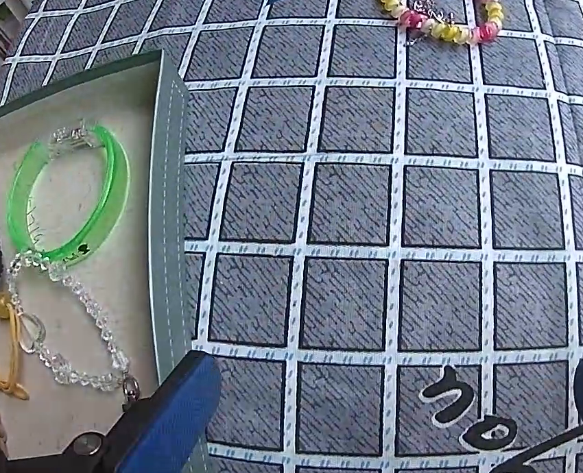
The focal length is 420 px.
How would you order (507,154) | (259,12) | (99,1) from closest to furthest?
(507,154)
(259,12)
(99,1)

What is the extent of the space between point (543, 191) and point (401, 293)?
81mm

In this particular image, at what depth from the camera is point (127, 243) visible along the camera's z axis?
19.0cm

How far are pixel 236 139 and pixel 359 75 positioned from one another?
6.8 centimetres

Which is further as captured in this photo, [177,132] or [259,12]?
[259,12]

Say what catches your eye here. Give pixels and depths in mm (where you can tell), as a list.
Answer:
- bead chain (75,328)
- tray (171,204): 177 mm
- green bangle (68,190)

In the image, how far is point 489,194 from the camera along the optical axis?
0.565 feet

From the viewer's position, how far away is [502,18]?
0.199 meters

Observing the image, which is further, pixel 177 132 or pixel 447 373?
pixel 177 132

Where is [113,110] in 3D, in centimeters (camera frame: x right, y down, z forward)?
(-9.9, -6.6, 20.8)

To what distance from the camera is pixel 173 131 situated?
0.609 ft

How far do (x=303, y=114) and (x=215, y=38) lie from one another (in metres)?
0.079

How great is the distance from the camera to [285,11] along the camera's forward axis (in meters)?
0.220

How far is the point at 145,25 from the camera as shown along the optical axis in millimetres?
239

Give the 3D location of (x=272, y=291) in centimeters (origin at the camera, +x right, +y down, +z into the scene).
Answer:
(-0.8, 2.3, 17.6)

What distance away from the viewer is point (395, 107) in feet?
0.625

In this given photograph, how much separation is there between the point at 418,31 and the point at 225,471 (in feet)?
0.774

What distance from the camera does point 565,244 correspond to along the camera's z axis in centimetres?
15.8
